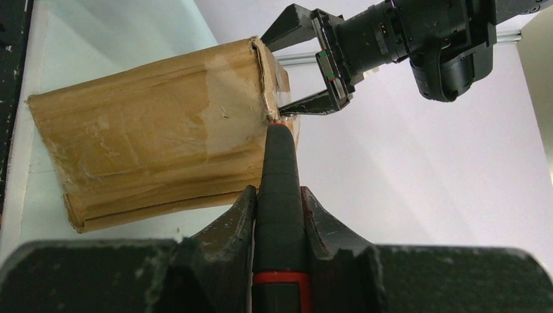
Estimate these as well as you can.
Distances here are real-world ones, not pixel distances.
The vector from pixel (366,177) to pixel (461,298) has a length of 903 millimetres.
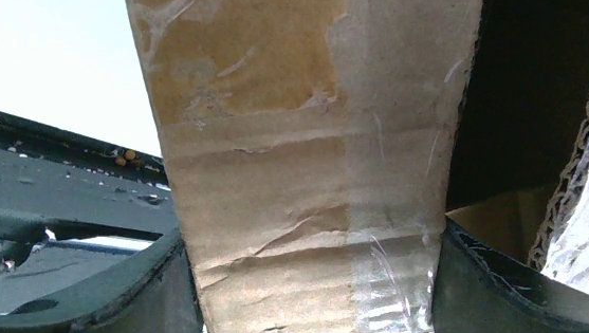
The vector from pixel (191,117) to pixel (77,96) has a length of 221 millimetres.
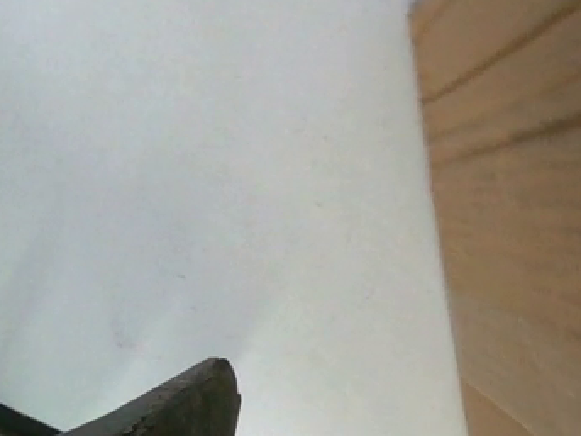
The vector from pixel (124,156) to pixel (514,138) has a length of 179 millimetres.
